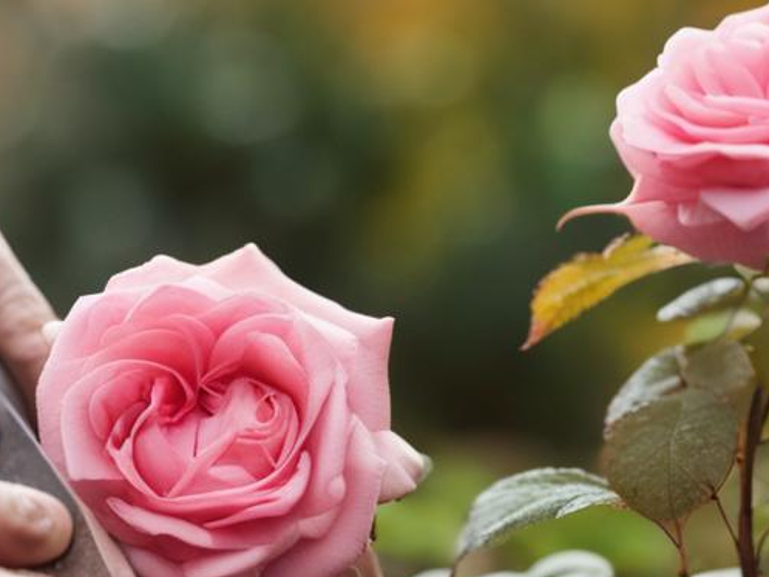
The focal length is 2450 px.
Query: What distance separates the point at column 326, row 454 from the camera?
Result: Approximately 56.9 centimeters
Query: i need the depth for the open rose flower at pixel column 226, row 428
Result: Approximately 58.1 centimeters
Query: Depth of the thorny stem at pixel column 748, row 499 from the viewer?
Result: Approximately 61.6 centimeters
Query: What depth would a depth sensor at the camera report for the point at column 70, row 408?
Result: Approximately 58.3 centimeters
Query: How far from the camera would you say the point at column 712, row 134 is?
Result: Approximately 55.8 centimeters
Query: What's the depth of the point at column 138, row 395 in this frame?
Result: Approximately 59.0 centimeters
Query: I need the actual distance from the open rose flower at pixel column 226, row 428 to the thorny stem at pixel column 748, row 499, not the on-screen one.
Result: Approximately 13.8 centimeters
Query: Give the 3D distance separating the point at column 138, row 395 and the point at column 70, row 408.
Result: Approximately 1.8 centimeters
